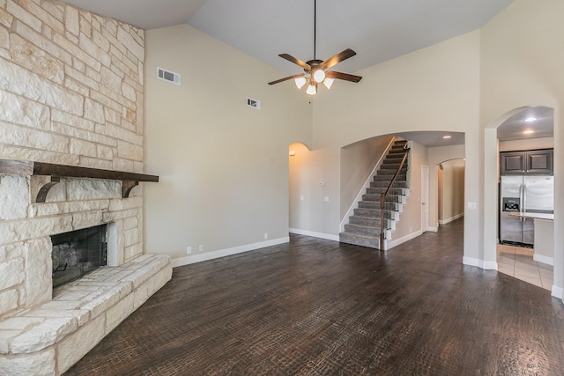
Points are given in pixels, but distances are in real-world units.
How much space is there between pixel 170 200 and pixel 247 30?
3.47m

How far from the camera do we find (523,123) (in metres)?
5.19

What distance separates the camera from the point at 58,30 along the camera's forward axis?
254 cm

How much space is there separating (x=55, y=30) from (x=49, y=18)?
10 cm

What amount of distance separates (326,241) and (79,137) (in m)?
5.57

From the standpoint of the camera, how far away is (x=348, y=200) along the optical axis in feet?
22.7

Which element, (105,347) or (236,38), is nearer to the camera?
(105,347)

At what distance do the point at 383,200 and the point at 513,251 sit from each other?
316 cm

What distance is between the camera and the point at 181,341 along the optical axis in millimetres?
2361

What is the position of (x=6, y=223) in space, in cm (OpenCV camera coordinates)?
(-224, 29, 199)

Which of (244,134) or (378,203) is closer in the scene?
(244,134)

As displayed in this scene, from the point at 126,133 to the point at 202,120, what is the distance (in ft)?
4.88

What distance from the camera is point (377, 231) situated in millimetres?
6219

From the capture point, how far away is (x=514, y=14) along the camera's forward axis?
391 centimetres

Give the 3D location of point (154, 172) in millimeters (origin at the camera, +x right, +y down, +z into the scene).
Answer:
(-2127, -265, 4102)

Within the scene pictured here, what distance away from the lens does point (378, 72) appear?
5855mm

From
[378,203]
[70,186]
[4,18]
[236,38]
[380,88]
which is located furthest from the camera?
[378,203]

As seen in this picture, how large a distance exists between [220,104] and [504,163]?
7.66 metres

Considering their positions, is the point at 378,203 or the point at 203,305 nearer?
the point at 203,305

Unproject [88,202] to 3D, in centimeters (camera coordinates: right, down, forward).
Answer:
(-224, 16, 285)

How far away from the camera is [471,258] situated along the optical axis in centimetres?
470

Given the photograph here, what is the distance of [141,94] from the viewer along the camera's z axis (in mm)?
3889

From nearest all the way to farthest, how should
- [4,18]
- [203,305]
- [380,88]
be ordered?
[4,18]
[203,305]
[380,88]
